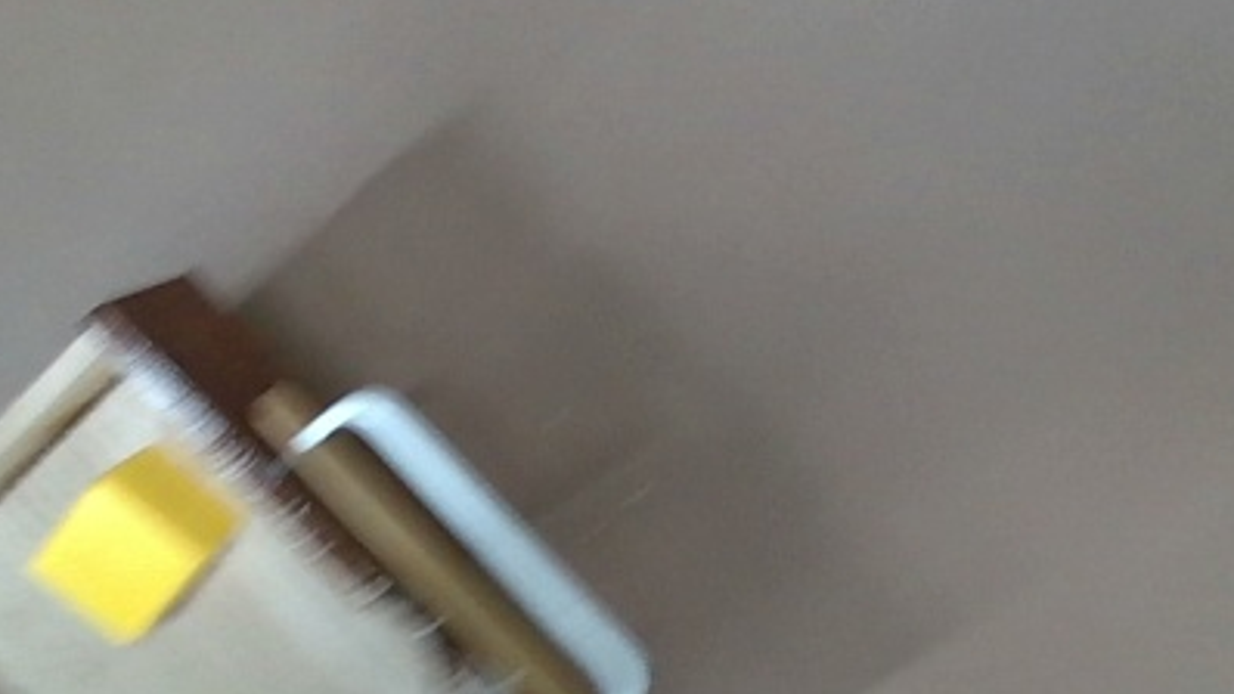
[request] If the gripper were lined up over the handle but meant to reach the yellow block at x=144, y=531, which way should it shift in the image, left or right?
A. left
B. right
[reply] A
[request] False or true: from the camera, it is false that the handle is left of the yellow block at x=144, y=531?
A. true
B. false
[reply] A
